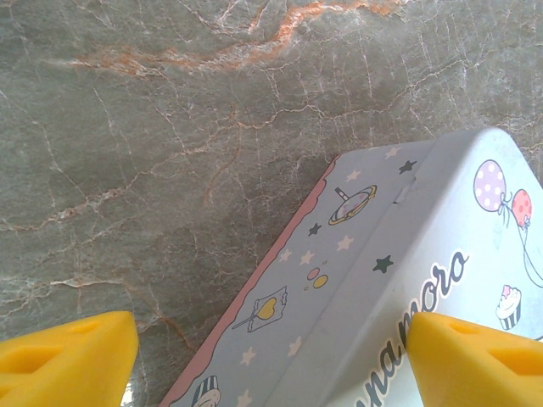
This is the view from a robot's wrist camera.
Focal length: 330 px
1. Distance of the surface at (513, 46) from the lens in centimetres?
Roughly 22.8 cm.
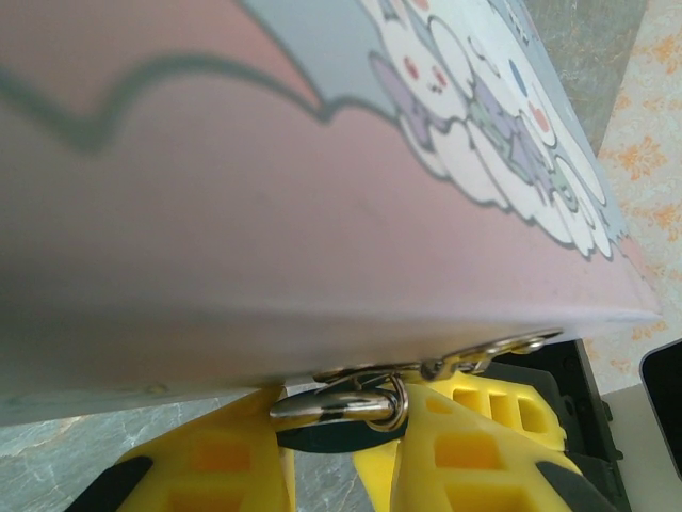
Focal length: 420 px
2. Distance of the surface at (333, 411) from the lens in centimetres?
Roughly 7.3 cm.
